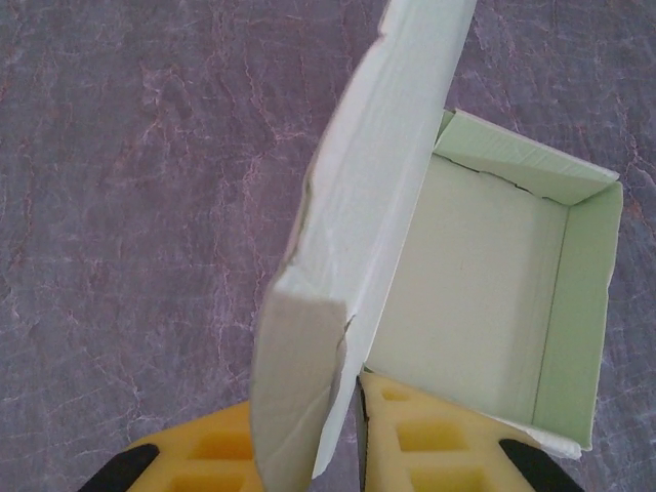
The z-distance from the camera to the surface at (398, 270) is 0.23 m.
The z-distance from the camera to the surface at (98, 404) is 0.19 m.
The z-distance from the camera to the surface at (97, 221) is 0.22 m.
The z-distance from the camera to the surface at (627, 277) is 0.25 m.
The z-distance from the camera to the surface at (451, 299) is 0.23 m.
The z-distance from the camera to the surface at (291, 68) is 0.26 m.
As far as I can tell, the surface at (412, 286) is 0.23 m from the camera.
The 3D distance between the surface at (451, 299) and the surface at (291, 68) comes to 0.18 m.
